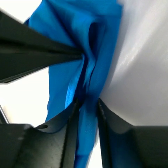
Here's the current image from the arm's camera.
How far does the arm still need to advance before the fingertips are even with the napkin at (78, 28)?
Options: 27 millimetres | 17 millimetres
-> 27 millimetres
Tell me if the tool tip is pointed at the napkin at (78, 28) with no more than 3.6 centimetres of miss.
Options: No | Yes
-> No
